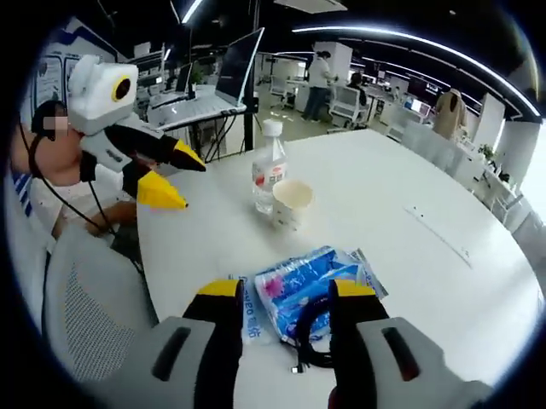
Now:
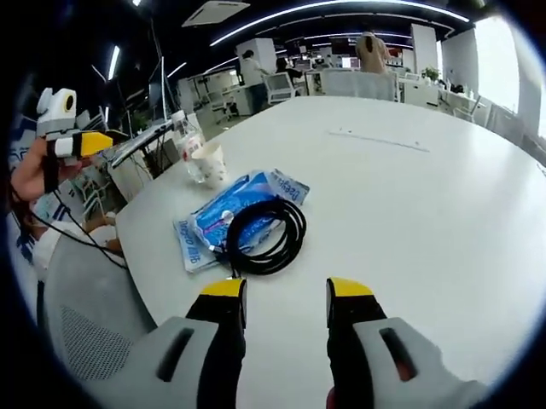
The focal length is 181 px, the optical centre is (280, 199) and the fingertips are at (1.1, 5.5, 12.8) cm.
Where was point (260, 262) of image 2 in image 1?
[324, 357]
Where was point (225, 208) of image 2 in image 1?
[307, 292]
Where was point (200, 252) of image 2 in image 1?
[259, 325]
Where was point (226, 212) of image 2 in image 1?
[306, 298]
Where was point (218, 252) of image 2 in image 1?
[290, 344]
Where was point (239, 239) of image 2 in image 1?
[309, 329]
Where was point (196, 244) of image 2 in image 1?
[256, 313]
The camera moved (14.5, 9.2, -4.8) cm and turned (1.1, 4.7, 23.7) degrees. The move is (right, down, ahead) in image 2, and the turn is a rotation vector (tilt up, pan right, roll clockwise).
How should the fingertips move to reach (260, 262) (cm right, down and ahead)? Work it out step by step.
In image 1: (324, 357)
Lens distortion: too large to triangulate
Depth ~ 20.4 cm
Right of the camera ~ -2.4 cm
Down from the camera ~ 7.5 cm
From the fingertips = (right, down, depth) - fingertips = (-2.4, 7.5, 20.4) - (1.1, 5.5, 12.8) = (-3.5, 2.0, 7.6) cm
If I closed now, would that point be between the fingertips? no
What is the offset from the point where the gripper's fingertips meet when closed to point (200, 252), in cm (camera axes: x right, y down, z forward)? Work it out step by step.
In image 1: (259, 325)
Lens distortion: too large to triangulate
Depth ~ 23.4 cm
Right of the camera ~ -11.6 cm
Down from the camera ~ 7.7 cm
From the fingertips = (right, down, depth) - fingertips = (-11.6, 7.7, 23.4) - (1.1, 5.5, 12.8) = (-12.7, 2.2, 10.6) cm
If I closed now, would that point be between the fingertips? no
